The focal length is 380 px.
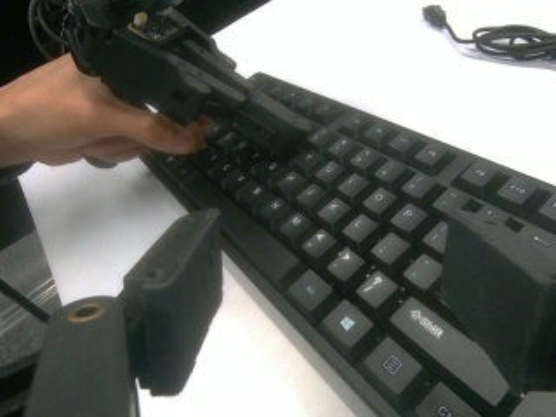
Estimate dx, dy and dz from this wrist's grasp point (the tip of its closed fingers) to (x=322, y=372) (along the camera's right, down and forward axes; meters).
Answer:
(0.004, 0.064, 0.050)

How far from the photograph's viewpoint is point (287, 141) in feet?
0.763

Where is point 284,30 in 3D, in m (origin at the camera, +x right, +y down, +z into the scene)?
(0.008, -0.205, 0.433)

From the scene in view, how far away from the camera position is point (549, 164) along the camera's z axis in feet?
0.648

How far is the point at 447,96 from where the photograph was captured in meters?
0.264

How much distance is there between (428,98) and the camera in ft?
0.883

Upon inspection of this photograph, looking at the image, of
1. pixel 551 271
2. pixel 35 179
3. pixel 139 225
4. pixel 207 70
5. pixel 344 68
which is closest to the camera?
pixel 551 271

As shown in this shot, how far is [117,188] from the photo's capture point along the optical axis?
1.025 feet

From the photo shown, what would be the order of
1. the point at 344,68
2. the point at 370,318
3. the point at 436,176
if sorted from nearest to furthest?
the point at 370,318 < the point at 436,176 < the point at 344,68

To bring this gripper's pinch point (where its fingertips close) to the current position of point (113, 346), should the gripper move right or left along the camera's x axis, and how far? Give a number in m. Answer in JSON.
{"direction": "left", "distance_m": 0.040}

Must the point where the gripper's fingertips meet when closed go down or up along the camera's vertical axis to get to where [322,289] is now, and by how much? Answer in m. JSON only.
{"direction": "down", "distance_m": 0.030}

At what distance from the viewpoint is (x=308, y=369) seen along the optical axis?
16.6 centimetres

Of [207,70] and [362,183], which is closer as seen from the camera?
[362,183]

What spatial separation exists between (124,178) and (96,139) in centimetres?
7.1

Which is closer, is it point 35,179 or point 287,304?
point 287,304

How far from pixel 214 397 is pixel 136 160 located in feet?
0.738

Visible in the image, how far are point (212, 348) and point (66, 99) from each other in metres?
0.172

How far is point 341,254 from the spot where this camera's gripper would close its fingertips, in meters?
0.068

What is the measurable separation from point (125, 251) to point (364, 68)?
240 millimetres

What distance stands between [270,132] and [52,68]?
0.144m

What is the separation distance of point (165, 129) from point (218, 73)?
0.047m

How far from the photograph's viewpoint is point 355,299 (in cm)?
16.2

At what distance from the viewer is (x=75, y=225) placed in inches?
11.66

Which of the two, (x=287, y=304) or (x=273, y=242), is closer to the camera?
(x=287, y=304)

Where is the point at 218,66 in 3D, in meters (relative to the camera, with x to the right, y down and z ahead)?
(-0.036, -0.087, 0.234)

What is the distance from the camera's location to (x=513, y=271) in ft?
0.229

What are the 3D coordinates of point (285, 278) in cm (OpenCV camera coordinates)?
(0.4, 3.3, 18.0)
